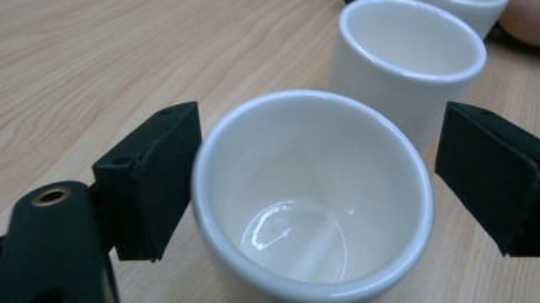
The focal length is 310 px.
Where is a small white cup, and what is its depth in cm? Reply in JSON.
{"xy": [409, 53], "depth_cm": 16.1}
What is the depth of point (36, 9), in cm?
23.0
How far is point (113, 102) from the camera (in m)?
0.180
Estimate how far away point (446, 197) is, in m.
0.164
